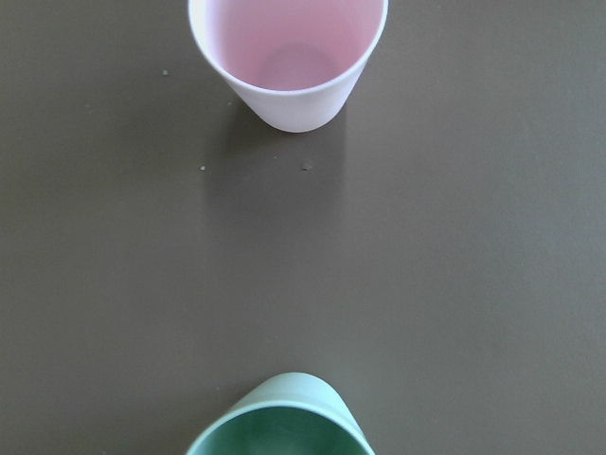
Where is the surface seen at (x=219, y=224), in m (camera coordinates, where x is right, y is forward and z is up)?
(-0.048, 0.245, 0.001)

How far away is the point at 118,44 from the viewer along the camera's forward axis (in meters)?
0.26

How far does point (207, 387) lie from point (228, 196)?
0.343ft

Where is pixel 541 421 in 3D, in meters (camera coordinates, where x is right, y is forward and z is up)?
(0.124, 0.229, -0.102)

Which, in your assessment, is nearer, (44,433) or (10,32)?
(44,433)

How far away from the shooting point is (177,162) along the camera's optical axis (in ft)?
0.82

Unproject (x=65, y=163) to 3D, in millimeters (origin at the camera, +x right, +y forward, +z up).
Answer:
(-137, 252, 36)

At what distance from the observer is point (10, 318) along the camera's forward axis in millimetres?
245

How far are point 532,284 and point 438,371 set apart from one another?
0.224ft

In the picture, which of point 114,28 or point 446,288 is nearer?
point 446,288

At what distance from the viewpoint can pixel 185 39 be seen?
25.6 centimetres

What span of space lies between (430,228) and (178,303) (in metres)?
0.14

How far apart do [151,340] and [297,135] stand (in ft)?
0.46

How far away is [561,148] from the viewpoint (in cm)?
24.1

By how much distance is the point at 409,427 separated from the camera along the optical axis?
0.23 m

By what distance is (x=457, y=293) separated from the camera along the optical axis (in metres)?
0.24

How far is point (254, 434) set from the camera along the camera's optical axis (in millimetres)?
232

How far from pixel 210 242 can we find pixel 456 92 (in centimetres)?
16.1

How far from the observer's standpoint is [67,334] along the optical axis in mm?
243

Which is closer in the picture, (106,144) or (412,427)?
(412,427)

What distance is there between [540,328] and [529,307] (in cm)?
1.2
